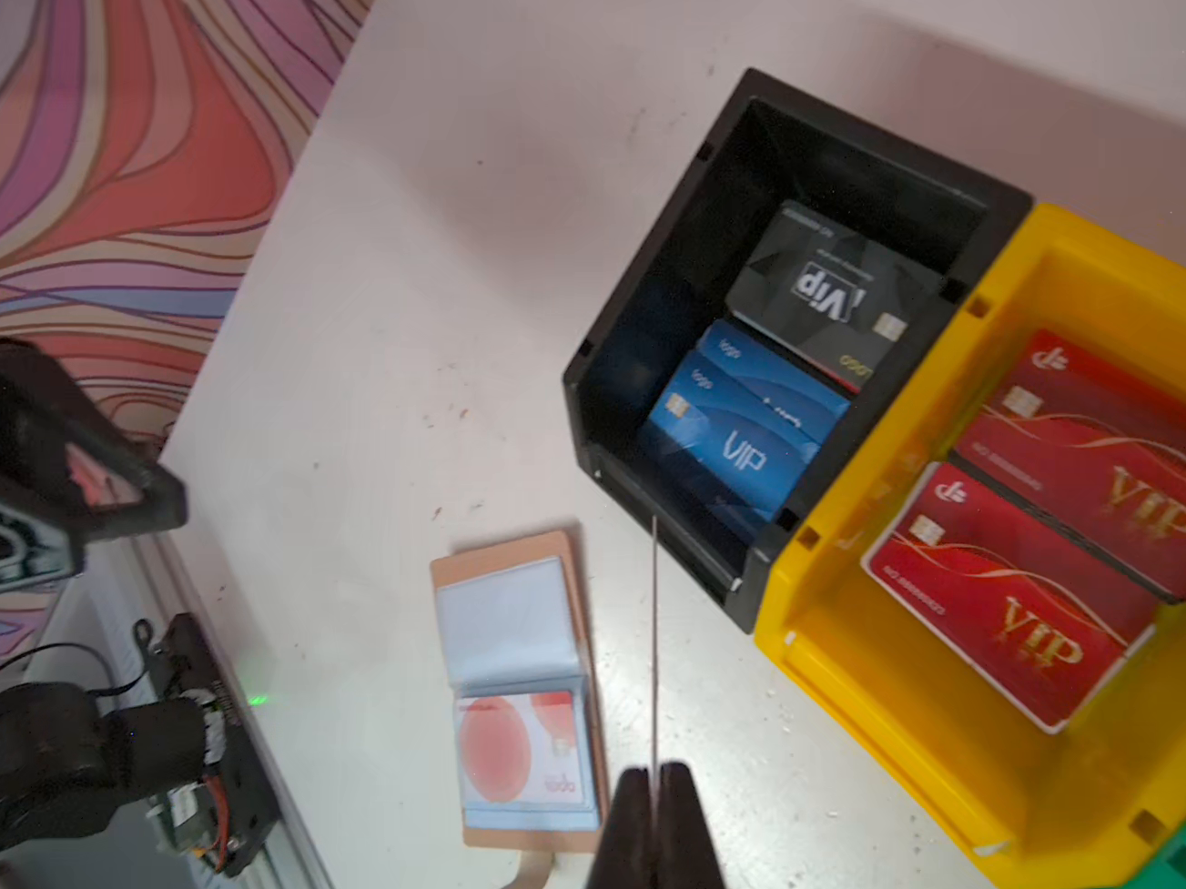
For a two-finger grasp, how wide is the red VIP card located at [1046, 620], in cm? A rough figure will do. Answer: 6 cm
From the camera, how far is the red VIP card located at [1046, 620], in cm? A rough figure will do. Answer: 23 cm
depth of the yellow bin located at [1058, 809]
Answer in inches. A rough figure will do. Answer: 8 in
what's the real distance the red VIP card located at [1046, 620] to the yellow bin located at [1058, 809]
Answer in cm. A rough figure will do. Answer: 6 cm
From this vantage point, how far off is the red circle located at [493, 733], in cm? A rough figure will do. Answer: 35 cm
